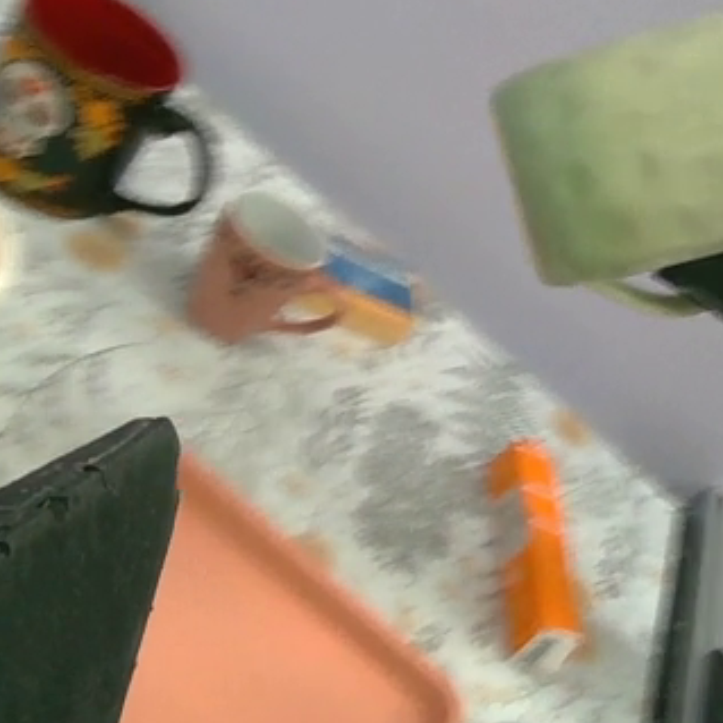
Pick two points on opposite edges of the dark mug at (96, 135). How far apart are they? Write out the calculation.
True span: about 13.9 cm
Opposite edges: (61, 217), (147, 19)
Span in the image = sqrt((147 - 61)^2 + (217 - 19)^2) = 216 px
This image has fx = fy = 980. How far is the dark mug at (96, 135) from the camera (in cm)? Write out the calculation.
Depth = focal length * true span / span in the image = 980 * 13.9 / 216 = 63.1 cm
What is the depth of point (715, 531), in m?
0.859
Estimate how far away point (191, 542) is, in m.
0.494
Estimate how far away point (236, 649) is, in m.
0.468
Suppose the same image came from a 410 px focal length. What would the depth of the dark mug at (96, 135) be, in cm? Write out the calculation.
Depth = focal length * true span / span in the image = 410 * 13.9 / 216 = 26.4 cm
